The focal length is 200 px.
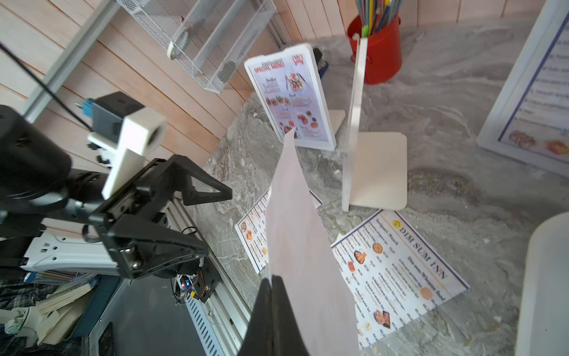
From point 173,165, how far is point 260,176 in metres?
0.353

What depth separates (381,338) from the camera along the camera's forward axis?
0.956 ft

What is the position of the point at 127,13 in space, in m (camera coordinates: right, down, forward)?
(-0.394, -0.412, 0.539)

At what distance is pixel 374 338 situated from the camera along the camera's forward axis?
11.63 inches

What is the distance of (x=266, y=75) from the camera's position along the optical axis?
16.39 inches

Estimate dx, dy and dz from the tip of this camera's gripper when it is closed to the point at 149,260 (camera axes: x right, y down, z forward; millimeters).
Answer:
(-114, 22, 88)

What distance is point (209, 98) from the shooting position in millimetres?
751

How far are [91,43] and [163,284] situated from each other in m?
0.644

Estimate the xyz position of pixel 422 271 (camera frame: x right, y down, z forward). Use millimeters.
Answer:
(222, 133, 294)

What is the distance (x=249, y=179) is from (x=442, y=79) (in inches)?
19.12

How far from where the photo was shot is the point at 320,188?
445mm

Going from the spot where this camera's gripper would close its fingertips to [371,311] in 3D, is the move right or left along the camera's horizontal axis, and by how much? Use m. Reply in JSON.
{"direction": "right", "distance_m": 0.153}

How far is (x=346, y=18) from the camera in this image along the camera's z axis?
592mm

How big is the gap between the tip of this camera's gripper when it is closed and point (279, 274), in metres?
0.017

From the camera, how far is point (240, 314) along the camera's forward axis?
0.432 m

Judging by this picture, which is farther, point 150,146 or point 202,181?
point 202,181

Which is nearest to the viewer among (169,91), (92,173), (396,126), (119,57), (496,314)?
(92,173)

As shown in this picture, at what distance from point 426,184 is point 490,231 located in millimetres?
94

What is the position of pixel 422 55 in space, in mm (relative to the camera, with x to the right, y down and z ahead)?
(327, -244, 433)

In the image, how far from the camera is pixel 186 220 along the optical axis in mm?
674

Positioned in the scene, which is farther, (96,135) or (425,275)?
(425,275)

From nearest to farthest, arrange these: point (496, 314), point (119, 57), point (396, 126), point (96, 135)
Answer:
point (96, 135) < point (496, 314) < point (396, 126) < point (119, 57)

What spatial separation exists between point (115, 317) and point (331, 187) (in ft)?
2.734

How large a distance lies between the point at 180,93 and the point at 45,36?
0.311m

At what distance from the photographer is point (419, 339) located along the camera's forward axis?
0.884ft

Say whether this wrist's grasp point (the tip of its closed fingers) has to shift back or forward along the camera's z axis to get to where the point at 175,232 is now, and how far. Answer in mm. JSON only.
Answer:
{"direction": "forward", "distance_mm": 90}

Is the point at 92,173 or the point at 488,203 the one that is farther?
the point at 488,203
